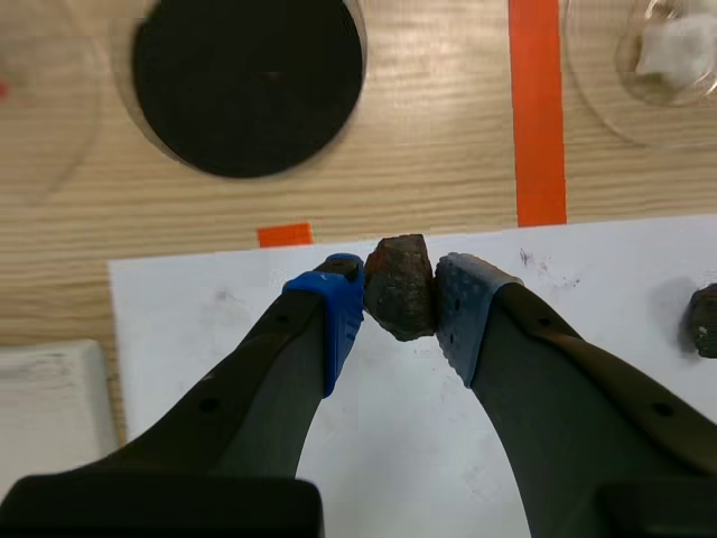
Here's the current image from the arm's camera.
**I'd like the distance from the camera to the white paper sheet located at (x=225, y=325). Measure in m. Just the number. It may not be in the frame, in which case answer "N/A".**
0.171

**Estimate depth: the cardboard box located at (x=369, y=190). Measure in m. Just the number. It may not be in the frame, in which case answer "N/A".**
N/A

